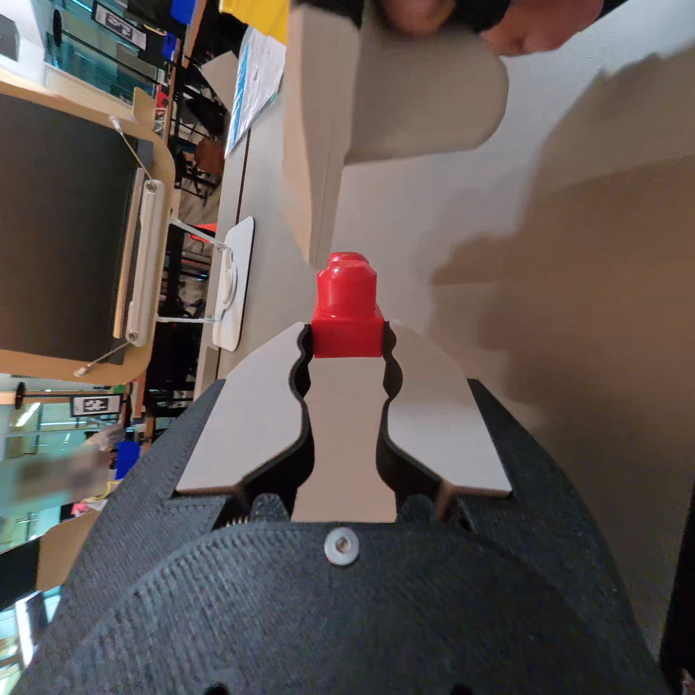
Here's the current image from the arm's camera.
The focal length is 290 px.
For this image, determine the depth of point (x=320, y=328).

126 millimetres

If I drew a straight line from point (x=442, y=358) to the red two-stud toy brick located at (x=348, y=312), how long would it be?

44 millimetres

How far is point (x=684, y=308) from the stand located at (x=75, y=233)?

532 millimetres

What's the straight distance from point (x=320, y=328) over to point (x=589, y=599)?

106 millimetres

